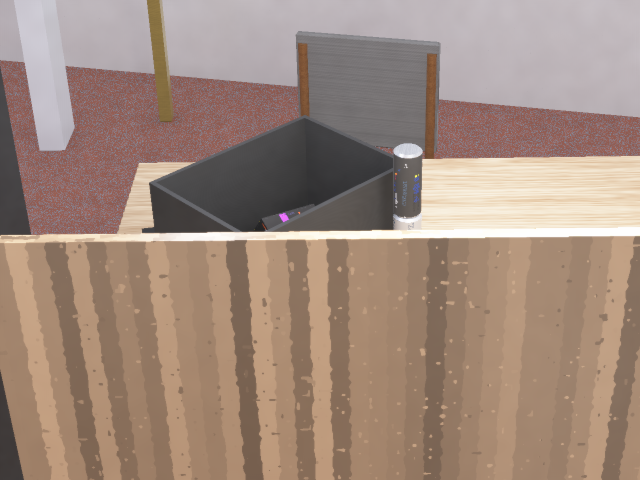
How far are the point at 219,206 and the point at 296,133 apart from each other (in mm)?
230

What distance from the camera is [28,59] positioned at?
4.47m

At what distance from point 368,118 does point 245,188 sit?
3.819ft

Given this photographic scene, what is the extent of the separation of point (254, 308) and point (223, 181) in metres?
0.75

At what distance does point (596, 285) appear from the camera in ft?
5.30

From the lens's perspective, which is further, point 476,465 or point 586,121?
point 586,121

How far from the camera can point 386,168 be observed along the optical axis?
2.32m

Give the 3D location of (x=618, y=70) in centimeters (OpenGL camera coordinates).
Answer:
(118.8, 67.5, -471.5)

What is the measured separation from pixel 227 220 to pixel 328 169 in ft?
0.78

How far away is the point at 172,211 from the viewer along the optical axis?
2.21 metres

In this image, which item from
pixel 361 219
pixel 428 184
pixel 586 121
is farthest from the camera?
pixel 586 121

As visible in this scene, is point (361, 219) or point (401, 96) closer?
point (361, 219)

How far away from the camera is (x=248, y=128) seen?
4803 mm

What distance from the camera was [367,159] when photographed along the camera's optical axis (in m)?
2.35

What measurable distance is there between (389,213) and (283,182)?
29.3cm

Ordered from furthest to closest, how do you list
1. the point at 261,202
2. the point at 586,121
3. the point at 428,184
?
the point at 586,121
the point at 428,184
the point at 261,202

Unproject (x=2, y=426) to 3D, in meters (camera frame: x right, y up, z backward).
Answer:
(-0.709, -0.416, -2.645)

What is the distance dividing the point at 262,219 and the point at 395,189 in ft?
0.83

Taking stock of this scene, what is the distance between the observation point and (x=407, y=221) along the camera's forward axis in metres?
2.20

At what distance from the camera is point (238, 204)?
241.6cm

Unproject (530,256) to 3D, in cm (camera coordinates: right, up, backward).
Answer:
(28.3, -2.2, -159.2)

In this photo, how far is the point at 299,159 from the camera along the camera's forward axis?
98.12 inches
